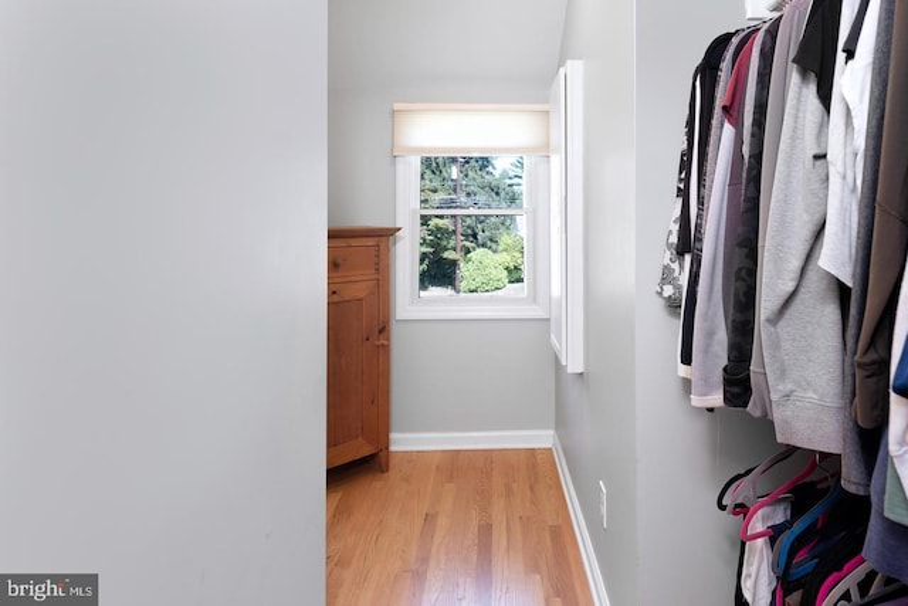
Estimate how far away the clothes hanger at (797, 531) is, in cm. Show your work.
Edge pixels: (838, 483), (774, 570)
True size ≈ 21.2 cm
Apparent size = √((838 - 774)² + (570 - 483)²) = 108 px
Focal length ≈ 570 px
Depth = focal length · true size / apparent size = 570 · 21.2 / 108 = 111.9 cm
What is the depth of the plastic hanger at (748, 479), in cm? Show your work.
Edge pixels: (786, 446), (728, 514)
True size ≈ 20.7 cm
Apparent size = √((786 - 728)² + (514 - 446)²) = 89 px
Depth = focal length · true size / apparent size = 570 · 20.7 / 89 = 132.6 cm
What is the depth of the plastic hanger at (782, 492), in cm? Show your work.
Edge pixels: (814, 454), (755, 540)
True size ≈ 22.4 cm
Apparent size = √((814 - 755)² + (540 - 454)²) = 104 px
Depth = focal length · true size / apparent size = 570 · 22.4 / 104 = 122.8 cm
